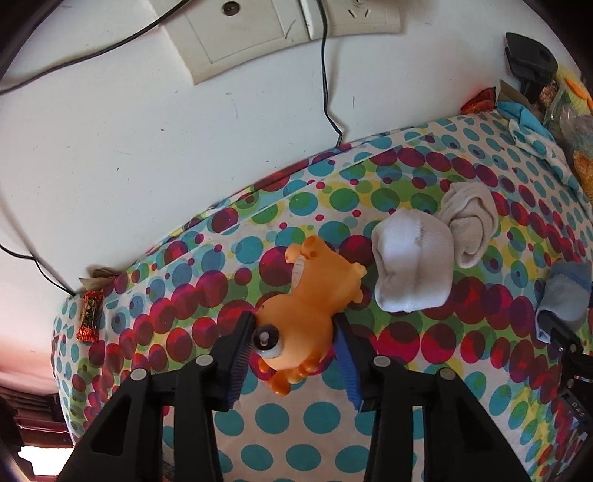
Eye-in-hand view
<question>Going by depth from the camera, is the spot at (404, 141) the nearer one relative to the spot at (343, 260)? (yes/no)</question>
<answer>no</answer>
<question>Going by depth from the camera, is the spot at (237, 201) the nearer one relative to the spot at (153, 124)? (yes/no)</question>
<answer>no</answer>
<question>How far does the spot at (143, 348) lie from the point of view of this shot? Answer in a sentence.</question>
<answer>The camera is 6.6in from the spot at (143, 348).</answer>
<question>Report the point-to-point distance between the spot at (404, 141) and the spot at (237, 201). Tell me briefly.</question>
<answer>Somewhere around 7.0in.</answer>
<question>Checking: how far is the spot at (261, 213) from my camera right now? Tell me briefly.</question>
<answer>Approximately 7.6in.</answer>
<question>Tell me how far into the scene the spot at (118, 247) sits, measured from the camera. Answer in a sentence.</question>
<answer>The spot at (118, 247) sits about 7.5in away.</answer>
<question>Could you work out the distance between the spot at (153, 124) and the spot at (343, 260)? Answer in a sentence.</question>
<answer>It comes to 6.1in.</answer>
